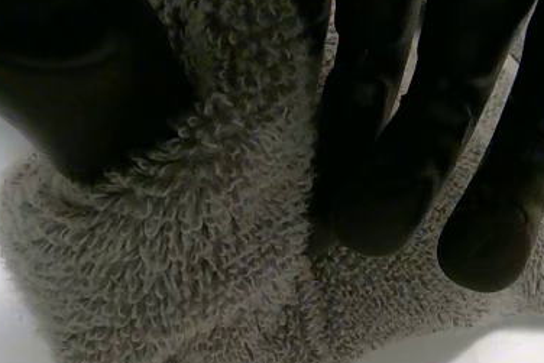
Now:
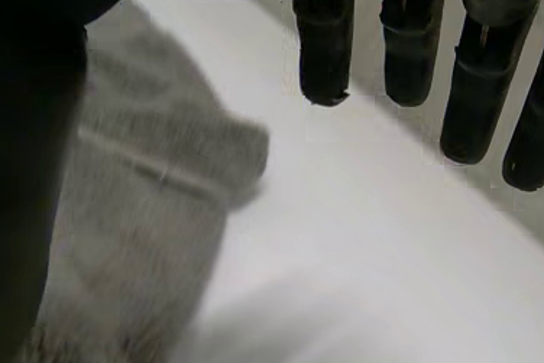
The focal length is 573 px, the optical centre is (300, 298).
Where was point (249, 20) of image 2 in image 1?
out of view
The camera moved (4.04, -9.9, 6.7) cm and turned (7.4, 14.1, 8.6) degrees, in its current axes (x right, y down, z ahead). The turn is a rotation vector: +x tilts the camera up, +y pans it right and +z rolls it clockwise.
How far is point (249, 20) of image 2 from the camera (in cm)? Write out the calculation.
Match in image 1: out of view, so can't triangulate
Depth by eye ~ 64.6 cm
